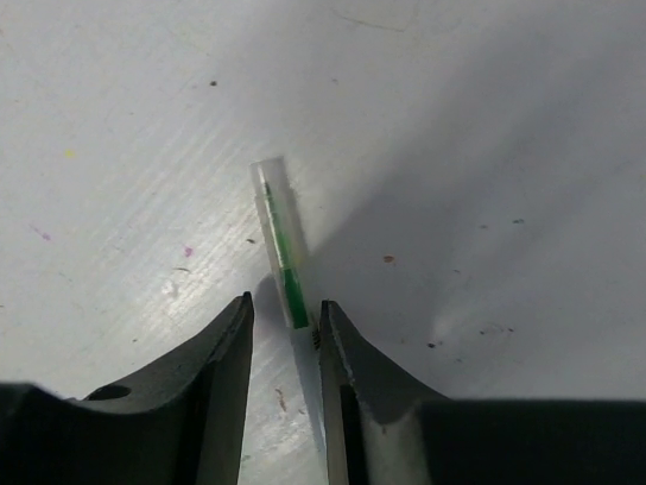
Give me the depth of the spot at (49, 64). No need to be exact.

0.15 m

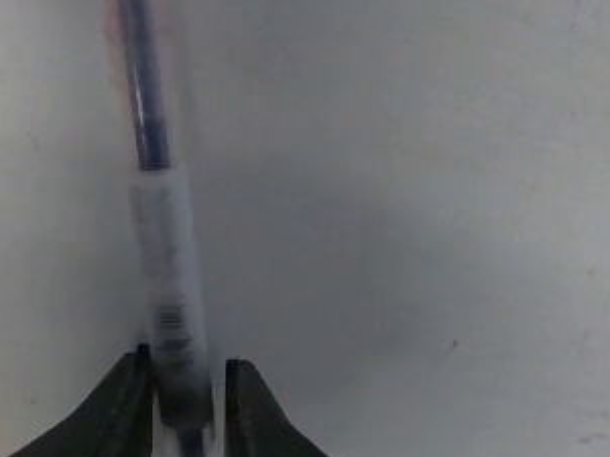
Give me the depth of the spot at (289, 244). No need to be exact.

0.15 m

